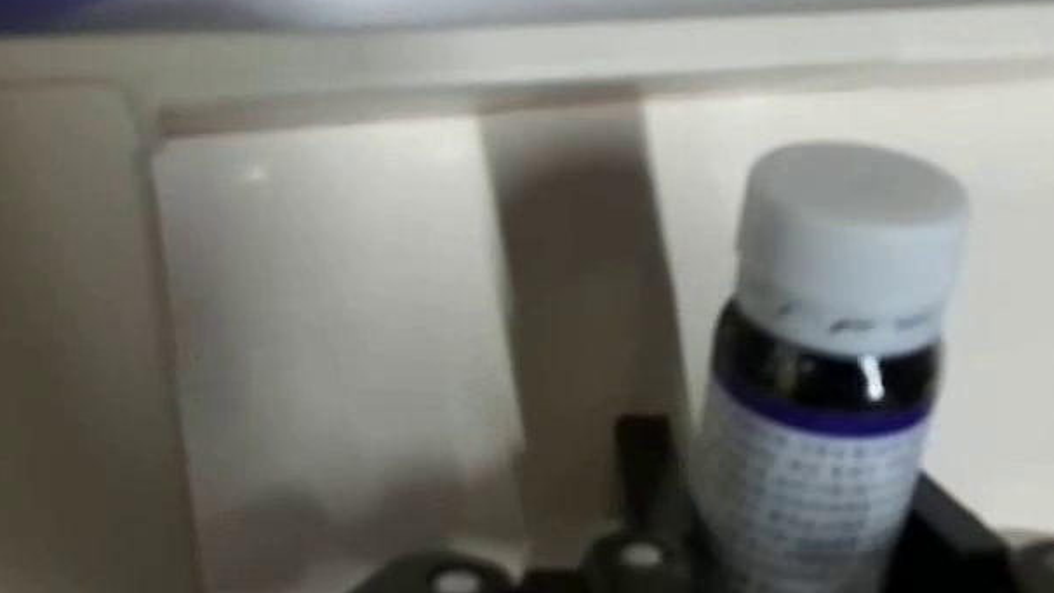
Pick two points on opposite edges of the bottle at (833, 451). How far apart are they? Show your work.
Actual size ≈ 2.4 cm
Edge pixels: (693, 420), (919, 471)
Size in the image = √((919 − 693)² + (471 − 420)²) = 232 px
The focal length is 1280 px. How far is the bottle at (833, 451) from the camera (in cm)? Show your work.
Depth = focal length × actual size ÷ size in the image = 1280 × 2.4 ÷ 232 = 13.2 cm
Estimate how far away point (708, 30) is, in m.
0.142
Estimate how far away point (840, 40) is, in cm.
15.0
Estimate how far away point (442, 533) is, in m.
0.164
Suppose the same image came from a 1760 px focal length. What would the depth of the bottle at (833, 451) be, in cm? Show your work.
Depth = focal length × actual size ÷ size in the image = 1760 × 2.4 ÷ 232 = 18.2 cm
